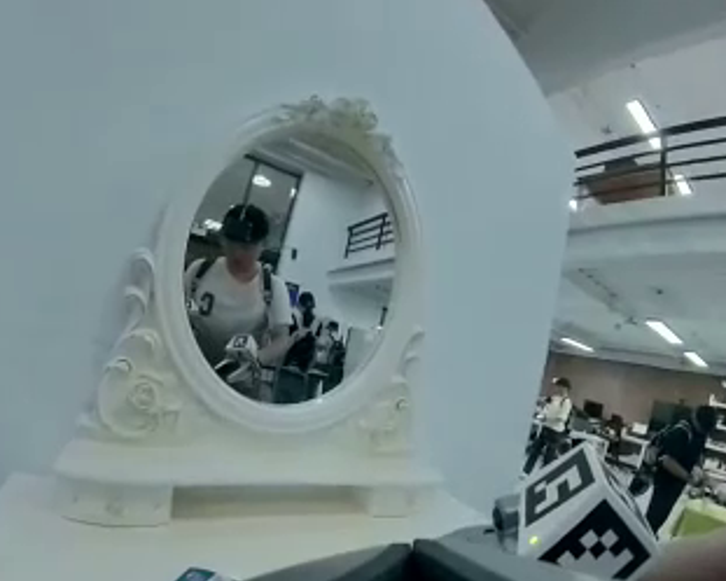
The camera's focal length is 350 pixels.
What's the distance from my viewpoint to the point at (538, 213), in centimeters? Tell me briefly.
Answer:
The depth of the point at (538, 213) is 110.8 centimeters.
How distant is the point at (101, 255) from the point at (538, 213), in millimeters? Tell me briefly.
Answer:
The real-world distance between the point at (538, 213) and the point at (101, 255) is approximately 1178 millimeters.
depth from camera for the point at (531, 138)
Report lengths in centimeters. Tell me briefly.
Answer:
The point at (531, 138) lies at roughly 110.7 centimeters from the camera.
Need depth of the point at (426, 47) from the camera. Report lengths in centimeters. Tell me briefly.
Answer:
The distance between the lens and the point at (426, 47) is 88.8 centimeters.
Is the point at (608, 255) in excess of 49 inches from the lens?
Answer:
Yep.
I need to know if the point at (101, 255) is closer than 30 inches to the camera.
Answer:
Yep.
